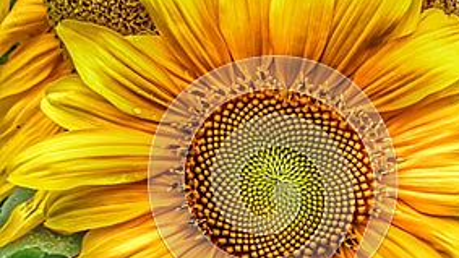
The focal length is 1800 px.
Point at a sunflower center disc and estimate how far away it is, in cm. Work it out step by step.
Pixel: (270, 174)
Edges: (153, 206), (390, 141)
Apparent span = √((390 − 153)² + (206 − 141)²) = 246 px
Real span ≈ 8.8 cm
Distance from the camera = focal length × real span / apparent span = 1800 × 8.8 / 246 = 64.4 cm
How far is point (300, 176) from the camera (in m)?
0.643
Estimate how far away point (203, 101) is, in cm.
63.6
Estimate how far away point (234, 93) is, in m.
0.635
